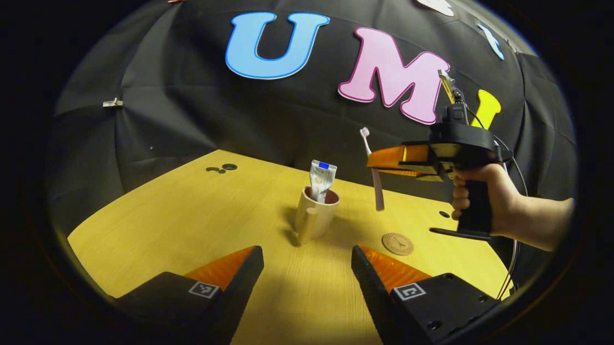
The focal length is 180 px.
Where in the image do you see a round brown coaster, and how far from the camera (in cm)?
(397, 243), 35.6 cm

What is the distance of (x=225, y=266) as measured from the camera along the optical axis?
10.0cm

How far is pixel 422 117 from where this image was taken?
1.547ft

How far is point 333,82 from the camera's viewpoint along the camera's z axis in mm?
461

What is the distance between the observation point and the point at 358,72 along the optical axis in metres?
0.432

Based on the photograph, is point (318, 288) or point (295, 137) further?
point (295, 137)

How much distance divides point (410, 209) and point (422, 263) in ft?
0.891

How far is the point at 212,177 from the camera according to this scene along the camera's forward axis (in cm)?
47.9

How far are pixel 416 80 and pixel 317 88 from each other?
0.321 meters

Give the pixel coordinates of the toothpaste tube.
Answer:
(321, 177)

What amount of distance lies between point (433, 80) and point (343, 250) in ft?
2.047

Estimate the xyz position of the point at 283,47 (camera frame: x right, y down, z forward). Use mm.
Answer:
(-74, -426, 405)

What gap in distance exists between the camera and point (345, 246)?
335mm

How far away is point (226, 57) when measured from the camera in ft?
1.370

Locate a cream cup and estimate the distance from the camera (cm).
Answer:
(313, 218), 28.3 cm

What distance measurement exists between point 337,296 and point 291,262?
0.344 ft

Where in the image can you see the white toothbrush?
(375, 175)

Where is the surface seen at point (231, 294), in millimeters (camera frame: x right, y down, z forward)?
(-42, 75, 69)

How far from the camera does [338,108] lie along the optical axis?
19.87 inches

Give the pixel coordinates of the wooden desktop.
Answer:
(188,228)

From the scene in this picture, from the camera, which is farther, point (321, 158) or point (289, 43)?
point (321, 158)
